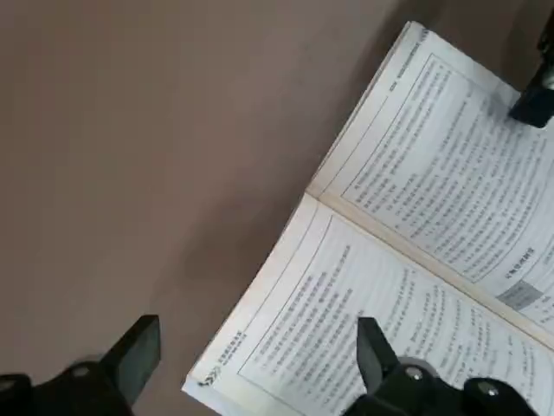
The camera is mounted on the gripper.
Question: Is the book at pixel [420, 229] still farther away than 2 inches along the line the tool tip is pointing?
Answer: Yes.

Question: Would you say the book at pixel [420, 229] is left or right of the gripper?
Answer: For the book at pixel [420, 229], it's right.

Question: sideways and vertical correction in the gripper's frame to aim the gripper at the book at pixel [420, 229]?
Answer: Move 4.3 inches to the right and 1.1 inches up.

